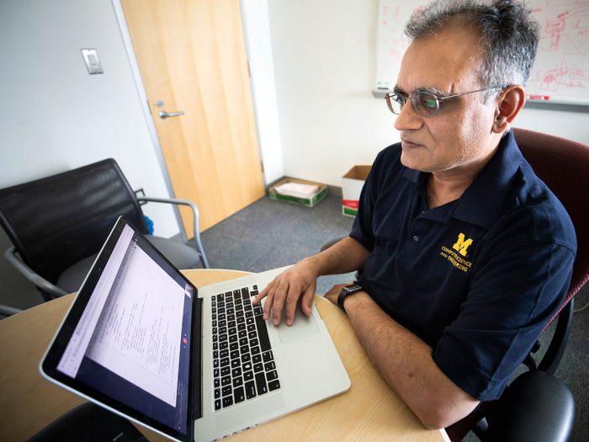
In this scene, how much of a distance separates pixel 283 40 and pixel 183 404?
292cm

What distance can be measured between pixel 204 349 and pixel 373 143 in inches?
92.3

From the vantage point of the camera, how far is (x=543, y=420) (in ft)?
1.86

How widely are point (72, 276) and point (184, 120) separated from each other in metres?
1.35

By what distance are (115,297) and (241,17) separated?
8.71 feet

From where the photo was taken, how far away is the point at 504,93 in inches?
26.5

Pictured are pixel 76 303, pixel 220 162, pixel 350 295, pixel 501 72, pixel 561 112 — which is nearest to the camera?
pixel 76 303

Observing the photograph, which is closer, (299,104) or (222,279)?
(222,279)

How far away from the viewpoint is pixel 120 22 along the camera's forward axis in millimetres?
1763

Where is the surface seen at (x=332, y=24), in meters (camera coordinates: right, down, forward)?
(0.31, -1.59, 2.36)

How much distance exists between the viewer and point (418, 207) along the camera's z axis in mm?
845

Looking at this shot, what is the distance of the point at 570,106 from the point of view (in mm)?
1761

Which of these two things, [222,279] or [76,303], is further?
[222,279]

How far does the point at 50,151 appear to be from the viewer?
1632 millimetres

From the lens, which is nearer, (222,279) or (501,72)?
(501,72)

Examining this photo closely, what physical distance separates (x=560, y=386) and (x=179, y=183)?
234cm

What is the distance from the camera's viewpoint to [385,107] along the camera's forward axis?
239cm

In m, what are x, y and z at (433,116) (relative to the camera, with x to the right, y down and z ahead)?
(0.34, -0.25, 0.71)

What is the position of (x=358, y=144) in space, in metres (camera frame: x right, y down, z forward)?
(0.60, -0.71, 2.70)

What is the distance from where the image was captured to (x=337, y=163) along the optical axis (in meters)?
2.93

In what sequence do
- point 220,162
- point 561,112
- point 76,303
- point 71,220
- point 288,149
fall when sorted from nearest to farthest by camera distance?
1. point 76,303
2. point 71,220
3. point 561,112
4. point 220,162
5. point 288,149

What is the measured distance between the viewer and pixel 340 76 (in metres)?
2.53

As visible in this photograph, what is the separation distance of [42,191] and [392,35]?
2.38 m
